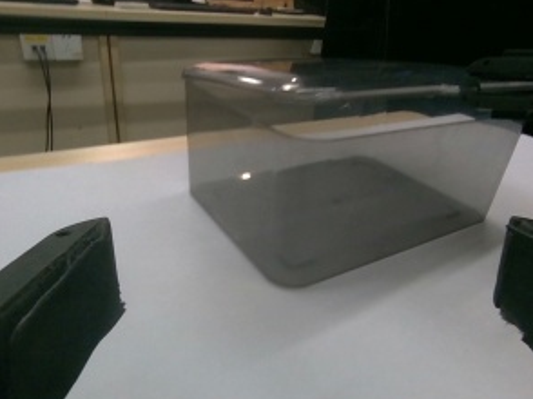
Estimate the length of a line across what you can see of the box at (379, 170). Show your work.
Physical size ≈ 24.9 cm
Opposite edges: (192, 176), (505, 166)
Size in the image = sqrt((505 - 192)^2 + (176 - 166)^2) = 313 px
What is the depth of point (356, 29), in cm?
142.3
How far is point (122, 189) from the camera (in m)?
0.340
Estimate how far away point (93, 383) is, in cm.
17.8
